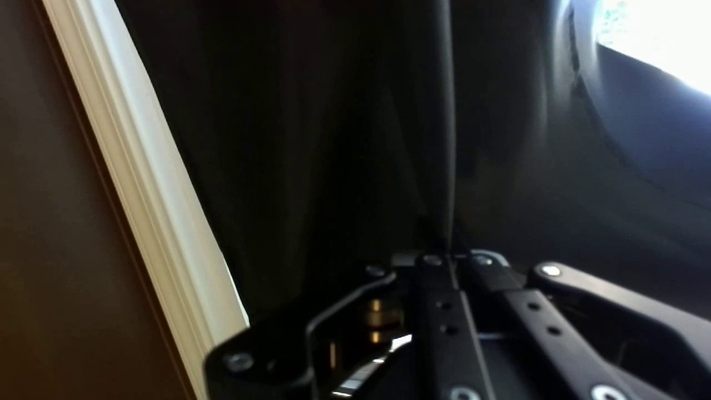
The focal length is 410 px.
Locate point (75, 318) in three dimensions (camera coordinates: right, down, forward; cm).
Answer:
(-33.3, 13.7, 48.0)

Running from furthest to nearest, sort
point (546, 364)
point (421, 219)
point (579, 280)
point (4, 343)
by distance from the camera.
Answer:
1. point (4, 343)
2. point (421, 219)
3. point (579, 280)
4. point (546, 364)

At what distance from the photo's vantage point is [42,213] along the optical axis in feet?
1.53

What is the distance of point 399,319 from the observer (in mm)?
125

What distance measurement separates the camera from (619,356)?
10.4 centimetres

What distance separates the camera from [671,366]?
0.09 metres

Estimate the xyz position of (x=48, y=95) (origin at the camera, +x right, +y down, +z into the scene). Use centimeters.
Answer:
(-37.2, -12.8, 49.0)

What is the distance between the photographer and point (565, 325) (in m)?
0.09

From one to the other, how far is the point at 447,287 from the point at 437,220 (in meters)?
0.06

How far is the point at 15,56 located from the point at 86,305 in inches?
11.86

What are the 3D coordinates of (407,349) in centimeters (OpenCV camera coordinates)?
(1.1, 3.3, 9.2)

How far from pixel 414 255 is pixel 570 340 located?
56 mm

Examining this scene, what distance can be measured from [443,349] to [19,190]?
0.54 metres

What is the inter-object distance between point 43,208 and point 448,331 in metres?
0.54

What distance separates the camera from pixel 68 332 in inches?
18.65

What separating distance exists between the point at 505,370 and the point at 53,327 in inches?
21.38

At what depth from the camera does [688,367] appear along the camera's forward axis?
0.295 feet

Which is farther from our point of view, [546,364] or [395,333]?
[395,333]

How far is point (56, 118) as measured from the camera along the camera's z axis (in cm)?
49.3

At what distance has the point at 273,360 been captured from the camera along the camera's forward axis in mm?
87

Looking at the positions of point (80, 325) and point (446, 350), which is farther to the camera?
point (80, 325)

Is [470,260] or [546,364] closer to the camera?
[546,364]

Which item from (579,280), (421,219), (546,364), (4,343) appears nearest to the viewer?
(546,364)
